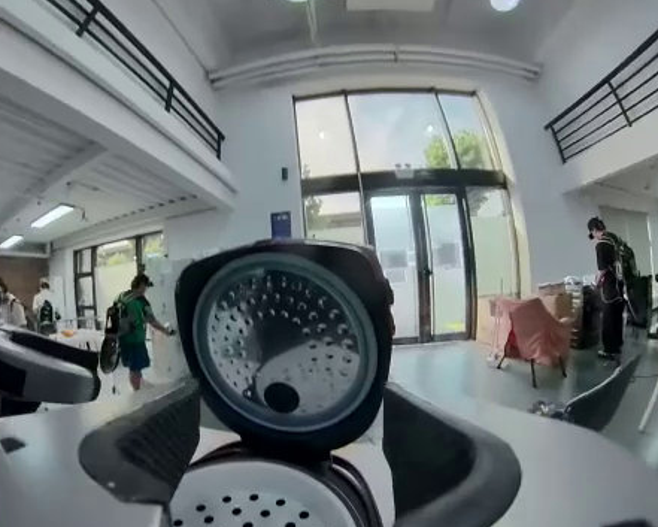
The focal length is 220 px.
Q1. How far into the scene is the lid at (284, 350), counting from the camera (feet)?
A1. about 0.8 ft

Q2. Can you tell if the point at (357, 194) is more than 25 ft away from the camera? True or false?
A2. false

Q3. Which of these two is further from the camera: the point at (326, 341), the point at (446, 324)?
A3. the point at (446, 324)

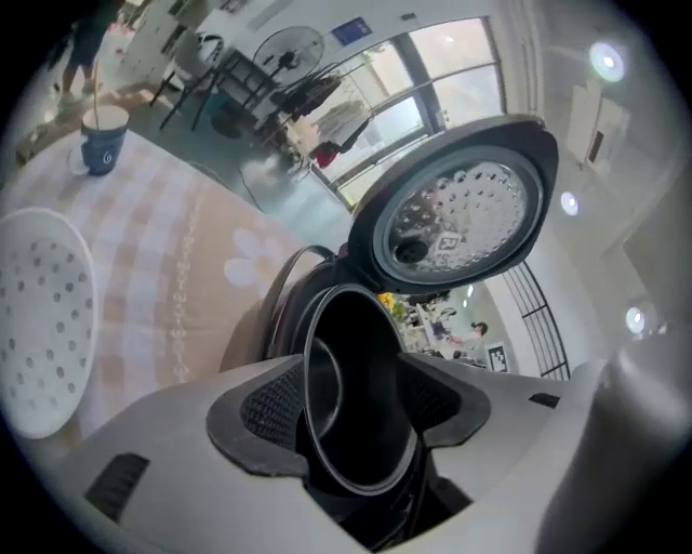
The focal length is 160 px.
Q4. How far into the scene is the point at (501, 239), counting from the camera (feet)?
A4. about 0.6 ft

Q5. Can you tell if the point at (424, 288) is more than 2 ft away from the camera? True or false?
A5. false

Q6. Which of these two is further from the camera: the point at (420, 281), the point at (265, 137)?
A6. the point at (265, 137)

